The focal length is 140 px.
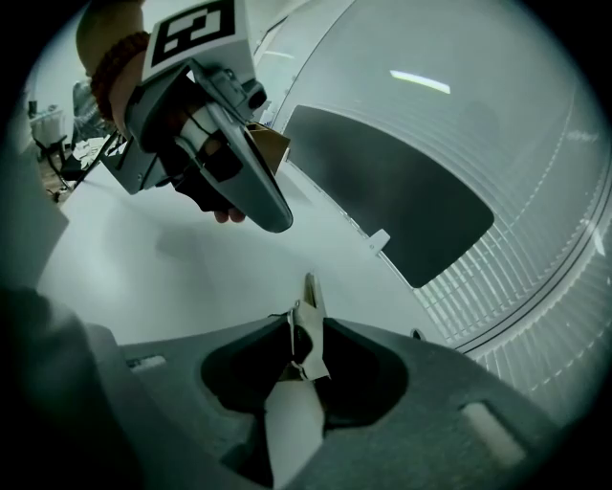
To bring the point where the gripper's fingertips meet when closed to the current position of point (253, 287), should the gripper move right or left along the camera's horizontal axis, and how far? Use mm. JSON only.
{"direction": "left", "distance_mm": 62}

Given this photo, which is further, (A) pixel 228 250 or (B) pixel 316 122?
(B) pixel 316 122

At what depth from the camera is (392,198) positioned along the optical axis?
310mm

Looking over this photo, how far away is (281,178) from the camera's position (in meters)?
0.436

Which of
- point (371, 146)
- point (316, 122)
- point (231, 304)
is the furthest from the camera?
point (316, 122)

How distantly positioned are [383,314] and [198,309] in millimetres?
283

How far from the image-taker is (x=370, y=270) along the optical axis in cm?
29.7

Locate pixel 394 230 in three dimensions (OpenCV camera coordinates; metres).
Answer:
(0.215, -0.032, 0.318)

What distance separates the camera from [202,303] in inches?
5.50

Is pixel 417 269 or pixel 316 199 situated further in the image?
pixel 316 199

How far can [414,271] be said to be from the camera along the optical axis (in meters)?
0.292

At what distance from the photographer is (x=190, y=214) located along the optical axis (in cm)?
21.2

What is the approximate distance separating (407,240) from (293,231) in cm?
26.5

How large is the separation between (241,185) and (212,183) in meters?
0.019

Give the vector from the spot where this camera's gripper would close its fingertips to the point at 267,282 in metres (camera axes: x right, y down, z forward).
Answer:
(-0.047, 0.002, 0.086)

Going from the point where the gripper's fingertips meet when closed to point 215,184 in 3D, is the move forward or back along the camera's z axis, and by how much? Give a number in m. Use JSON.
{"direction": "back", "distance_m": 0.028}

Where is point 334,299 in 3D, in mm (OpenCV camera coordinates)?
(43, 86, 211)

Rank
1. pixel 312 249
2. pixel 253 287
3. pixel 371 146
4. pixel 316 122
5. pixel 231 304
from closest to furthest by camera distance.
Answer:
pixel 231 304
pixel 253 287
pixel 312 249
pixel 371 146
pixel 316 122

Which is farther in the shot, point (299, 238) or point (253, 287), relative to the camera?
point (299, 238)

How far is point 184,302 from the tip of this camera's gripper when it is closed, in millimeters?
137

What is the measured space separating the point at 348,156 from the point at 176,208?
1.453 feet

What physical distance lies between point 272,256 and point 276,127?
2.680ft

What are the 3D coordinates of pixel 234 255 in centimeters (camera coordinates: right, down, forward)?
(-10.5, 1.7, 20.0)

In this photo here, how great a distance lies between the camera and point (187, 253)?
170mm

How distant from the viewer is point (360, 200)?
37.4 cm

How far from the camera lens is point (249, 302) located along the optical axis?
16.4 cm

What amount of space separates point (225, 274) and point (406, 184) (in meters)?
0.397
